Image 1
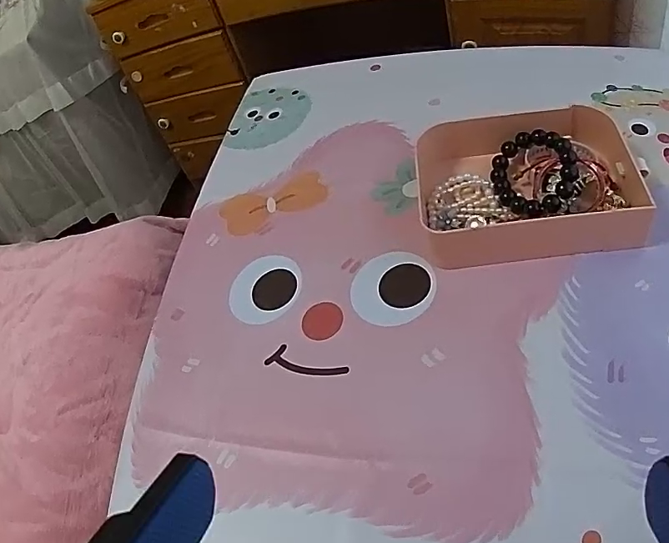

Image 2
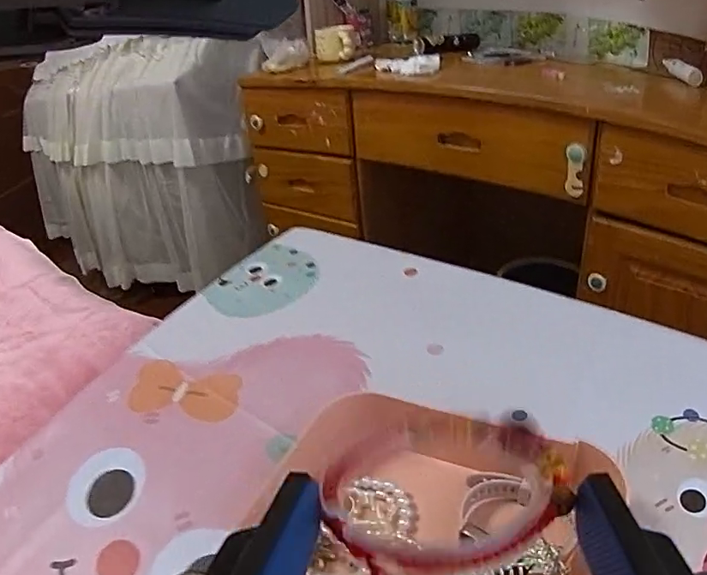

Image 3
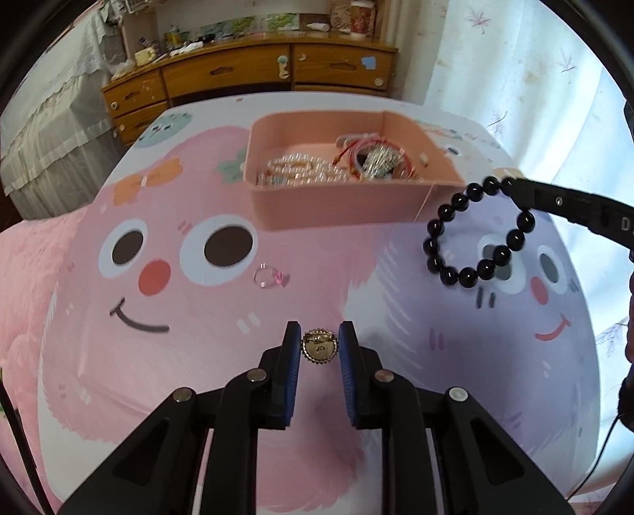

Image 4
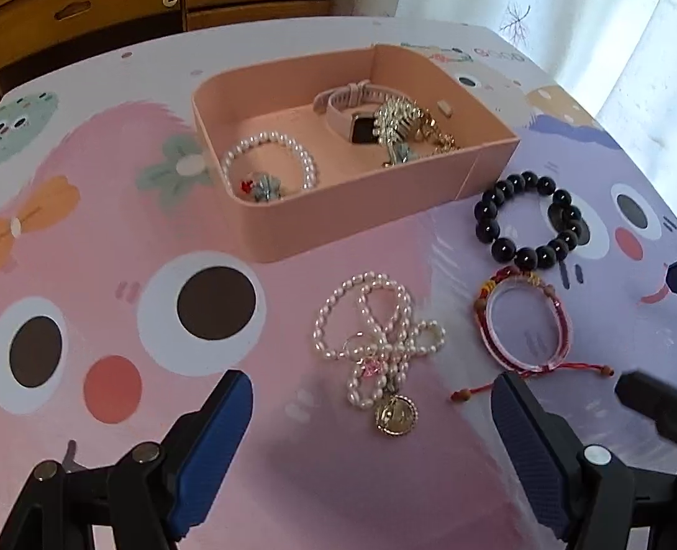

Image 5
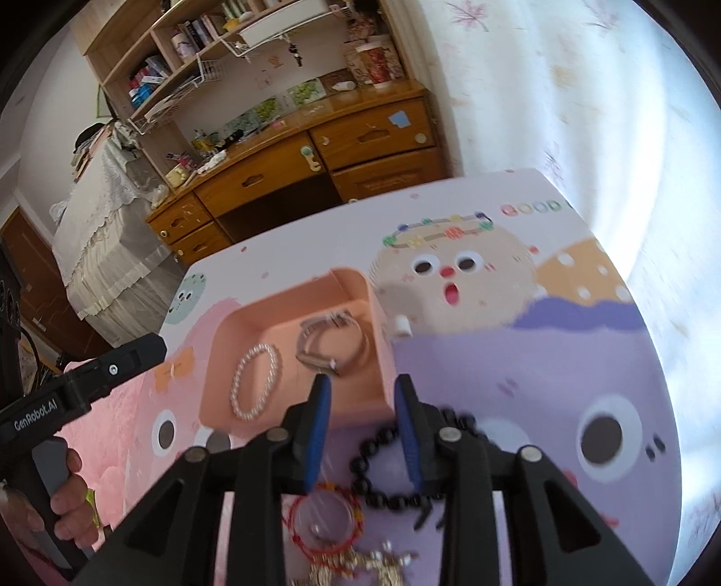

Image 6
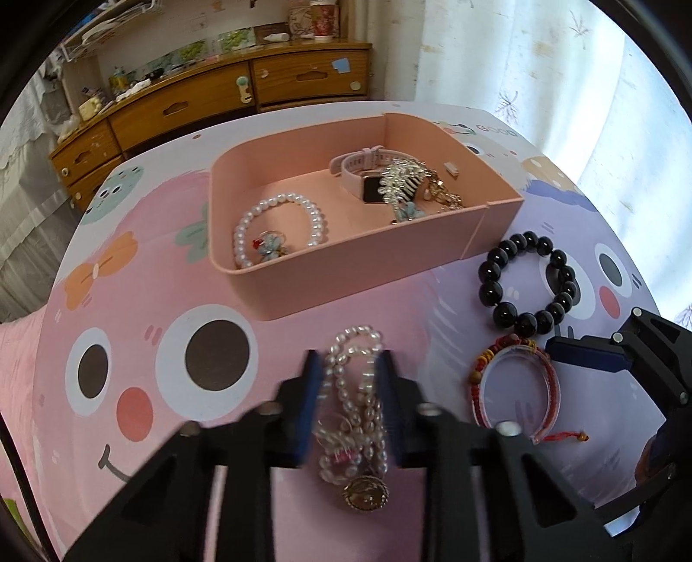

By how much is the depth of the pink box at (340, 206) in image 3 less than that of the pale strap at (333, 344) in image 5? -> 7.9 cm.
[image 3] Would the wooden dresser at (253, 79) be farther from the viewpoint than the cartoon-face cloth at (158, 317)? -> Yes.
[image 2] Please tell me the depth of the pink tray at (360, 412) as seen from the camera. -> 30.7 cm.
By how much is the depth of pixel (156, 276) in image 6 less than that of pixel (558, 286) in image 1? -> 20.1 cm.
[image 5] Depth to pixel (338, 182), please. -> 80.1 cm.
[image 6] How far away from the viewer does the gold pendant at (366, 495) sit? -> 9.2 cm.
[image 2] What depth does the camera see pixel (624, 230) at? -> 77.5 cm.
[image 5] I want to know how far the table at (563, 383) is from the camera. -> 16.5 cm.
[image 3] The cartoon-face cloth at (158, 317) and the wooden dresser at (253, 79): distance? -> 85.1 cm.
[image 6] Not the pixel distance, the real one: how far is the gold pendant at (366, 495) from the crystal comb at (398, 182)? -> 17.9 cm.
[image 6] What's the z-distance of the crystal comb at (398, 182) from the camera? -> 16.2 cm.
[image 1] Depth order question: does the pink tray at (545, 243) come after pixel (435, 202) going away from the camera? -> No.
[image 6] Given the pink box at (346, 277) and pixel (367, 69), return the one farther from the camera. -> Pixel (367, 69).
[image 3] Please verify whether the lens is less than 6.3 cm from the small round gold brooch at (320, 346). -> No.
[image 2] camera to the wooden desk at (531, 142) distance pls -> 81.1 cm.
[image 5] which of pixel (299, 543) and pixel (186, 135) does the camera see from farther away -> Pixel (186, 135).
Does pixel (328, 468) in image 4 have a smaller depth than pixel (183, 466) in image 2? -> Yes.
